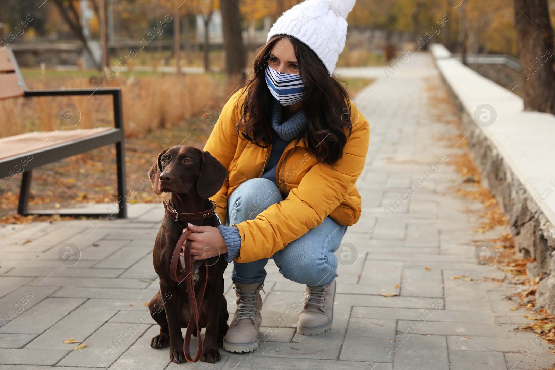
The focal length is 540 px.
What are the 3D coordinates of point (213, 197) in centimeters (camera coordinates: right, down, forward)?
(-33, 6, 279)

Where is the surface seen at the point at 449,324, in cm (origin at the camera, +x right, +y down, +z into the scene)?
(92, 74, 288)

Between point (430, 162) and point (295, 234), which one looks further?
point (430, 162)

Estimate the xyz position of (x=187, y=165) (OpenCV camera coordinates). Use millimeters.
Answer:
(-372, -80, 2230)

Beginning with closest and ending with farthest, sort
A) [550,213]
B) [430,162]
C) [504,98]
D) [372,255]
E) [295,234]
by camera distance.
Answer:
1. [295,234]
2. [550,213]
3. [372,255]
4. [430,162]
5. [504,98]

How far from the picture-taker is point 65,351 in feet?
8.57

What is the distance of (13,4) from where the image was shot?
28172 mm

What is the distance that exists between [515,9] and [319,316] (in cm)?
597

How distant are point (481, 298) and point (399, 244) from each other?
3.37 ft

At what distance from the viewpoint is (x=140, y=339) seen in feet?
9.00

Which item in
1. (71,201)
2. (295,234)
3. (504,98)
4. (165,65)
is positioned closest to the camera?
(295,234)

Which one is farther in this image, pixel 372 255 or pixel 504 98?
pixel 504 98

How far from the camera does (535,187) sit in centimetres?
344

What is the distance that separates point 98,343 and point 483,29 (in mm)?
32938

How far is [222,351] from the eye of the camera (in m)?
2.64

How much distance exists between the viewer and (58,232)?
4.43 meters

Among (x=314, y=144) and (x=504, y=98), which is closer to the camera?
(x=314, y=144)

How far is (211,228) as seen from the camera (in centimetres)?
231

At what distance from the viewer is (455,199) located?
537 cm

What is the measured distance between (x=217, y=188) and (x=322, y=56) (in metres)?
0.82

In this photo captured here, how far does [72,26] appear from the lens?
20.5 m

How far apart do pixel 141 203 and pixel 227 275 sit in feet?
6.60

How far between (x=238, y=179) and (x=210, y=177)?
54cm
